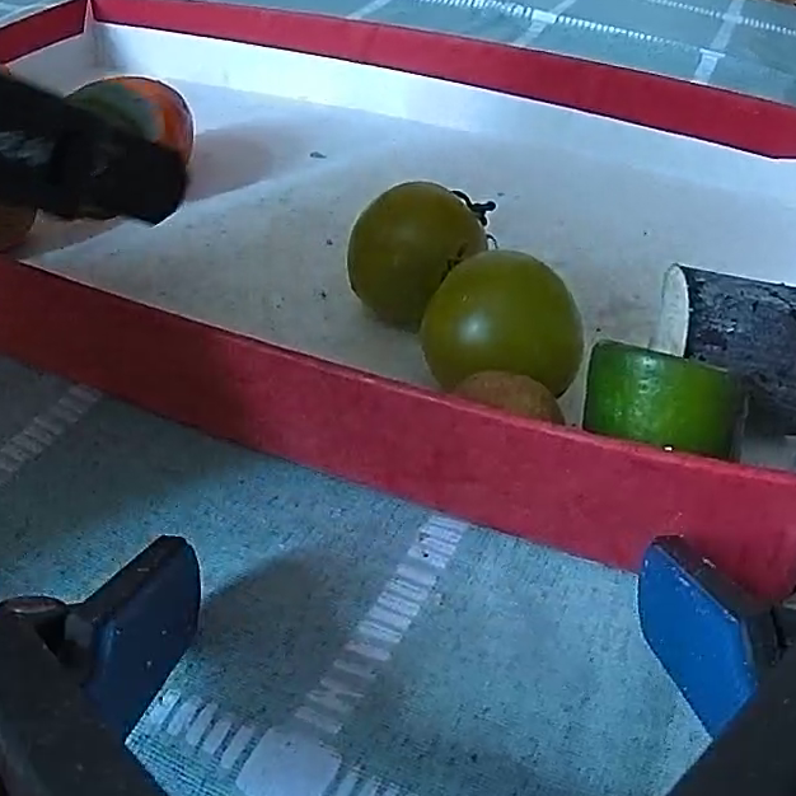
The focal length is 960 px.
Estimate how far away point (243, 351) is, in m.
0.179
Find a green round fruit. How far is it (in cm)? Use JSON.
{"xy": [504, 309], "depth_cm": 20.0}
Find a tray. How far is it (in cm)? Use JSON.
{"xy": [172, 343], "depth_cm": 18.7}
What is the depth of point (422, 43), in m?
0.339
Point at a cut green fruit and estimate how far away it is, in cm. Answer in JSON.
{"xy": [645, 394], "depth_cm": 16.8}
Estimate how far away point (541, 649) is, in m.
0.163
